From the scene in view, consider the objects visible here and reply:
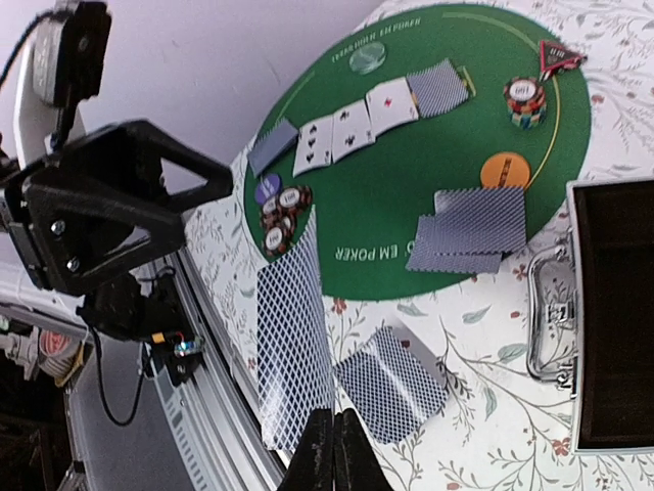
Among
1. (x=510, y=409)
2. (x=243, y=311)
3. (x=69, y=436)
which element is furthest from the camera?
(x=69, y=436)

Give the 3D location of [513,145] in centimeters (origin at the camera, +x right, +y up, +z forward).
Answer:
(18.3, 9.7, 30.3)

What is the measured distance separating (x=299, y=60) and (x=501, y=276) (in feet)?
1.770

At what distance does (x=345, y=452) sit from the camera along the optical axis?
0.227 ft

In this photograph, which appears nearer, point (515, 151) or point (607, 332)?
point (607, 332)

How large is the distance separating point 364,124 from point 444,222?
18.4 centimetres

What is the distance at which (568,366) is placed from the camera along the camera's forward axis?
189 mm

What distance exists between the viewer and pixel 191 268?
1.715 ft

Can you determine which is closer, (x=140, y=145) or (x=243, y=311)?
(x=140, y=145)

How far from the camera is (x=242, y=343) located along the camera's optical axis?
40.0cm

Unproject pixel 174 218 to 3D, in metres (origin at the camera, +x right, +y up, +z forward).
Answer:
(-0.067, 0.011, 0.140)

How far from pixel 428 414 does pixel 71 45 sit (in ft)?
1.070

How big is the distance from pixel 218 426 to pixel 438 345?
0.281 meters

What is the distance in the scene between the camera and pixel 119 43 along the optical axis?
0.413 m

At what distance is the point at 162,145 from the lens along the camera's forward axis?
7.20 inches

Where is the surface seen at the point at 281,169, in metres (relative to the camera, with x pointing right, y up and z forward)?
(-0.067, 0.106, 0.487)

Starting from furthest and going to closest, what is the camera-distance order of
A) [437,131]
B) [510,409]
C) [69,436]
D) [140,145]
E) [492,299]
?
[69,436] > [437,131] > [492,299] > [510,409] > [140,145]

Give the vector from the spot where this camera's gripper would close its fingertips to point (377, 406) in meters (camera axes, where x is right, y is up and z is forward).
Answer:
(0.039, -0.082, 0.173)

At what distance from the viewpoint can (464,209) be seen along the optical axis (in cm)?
30.3

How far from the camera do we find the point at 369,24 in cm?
53.2

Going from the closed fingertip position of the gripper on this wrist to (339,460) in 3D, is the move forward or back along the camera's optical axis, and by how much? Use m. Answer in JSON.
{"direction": "back", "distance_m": 0.025}

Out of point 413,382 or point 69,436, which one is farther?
point 69,436

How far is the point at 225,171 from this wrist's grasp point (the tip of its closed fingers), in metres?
0.144

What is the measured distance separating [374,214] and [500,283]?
0.152m

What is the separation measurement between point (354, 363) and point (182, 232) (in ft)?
0.685

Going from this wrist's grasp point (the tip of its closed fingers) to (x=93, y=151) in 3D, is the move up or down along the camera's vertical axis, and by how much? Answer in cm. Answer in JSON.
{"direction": "up", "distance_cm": 10.1}

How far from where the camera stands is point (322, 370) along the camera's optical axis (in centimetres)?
11.7
